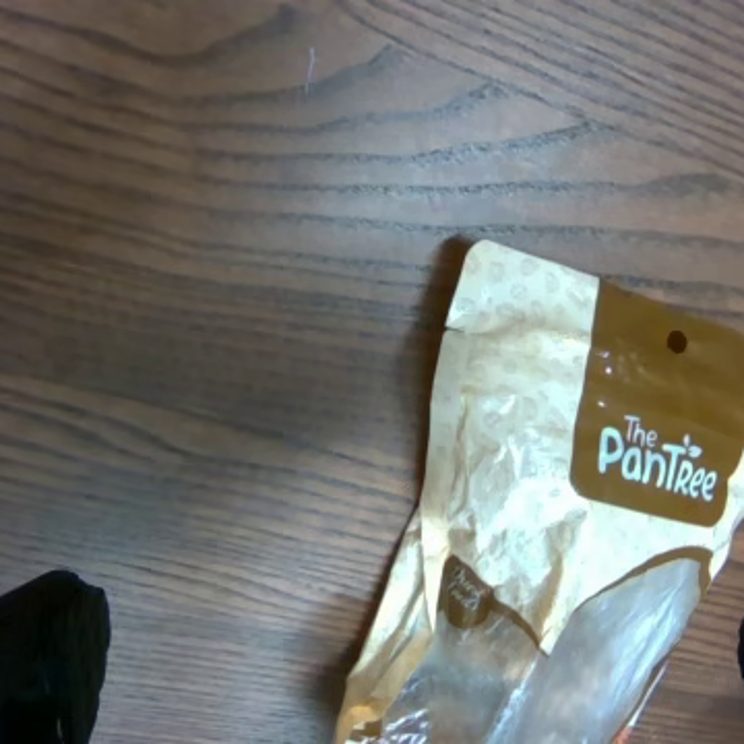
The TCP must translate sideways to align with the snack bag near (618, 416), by 0.062 m to the right.
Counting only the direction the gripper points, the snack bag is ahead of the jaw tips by 0.106 m.
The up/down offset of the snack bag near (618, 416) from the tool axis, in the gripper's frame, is 0.029 m down.
